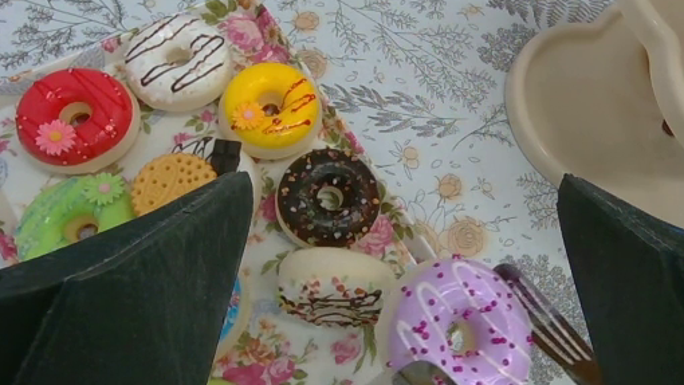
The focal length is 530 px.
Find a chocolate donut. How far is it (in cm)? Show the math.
Location: (335, 172)
Edge pixels: (276, 197), (378, 197)
Size in pixels = 378 − 276 = 102 px
Real size ≈ 6.5 cm
Distance from the camera = focal length × real size ÷ size in pixels = 530 × 6.5 ÷ 102 = 33.8 cm
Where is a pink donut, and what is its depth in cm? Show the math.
Location: (445, 294)
Edge pixels: (391, 292), (529, 364)
Size in pixels = √((529 − 391)² + (364 − 292)²) = 156 px
Real size ≈ 6.5 cm
Distance from the camera = focal length × real size ÷ size in pixels = 530 × 6.5 ÷ 156 = 22.1 cm
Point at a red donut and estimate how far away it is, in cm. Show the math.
Location: (77, 118)
Edge pixels: (77, 69), (77, 172)
Size in pixels = 172 − 69 = 103 px
Real size ≈ 6.4 cm
Distance from the camera = focal length × real size ÷ size in pixels = 530 × 6.4 ÷ 103 = 32.9 cm
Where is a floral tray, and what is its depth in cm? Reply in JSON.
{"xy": [309, 377], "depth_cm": 31.9}
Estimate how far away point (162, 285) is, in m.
0.096
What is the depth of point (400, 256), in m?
0.361
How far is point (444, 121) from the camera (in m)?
0.415
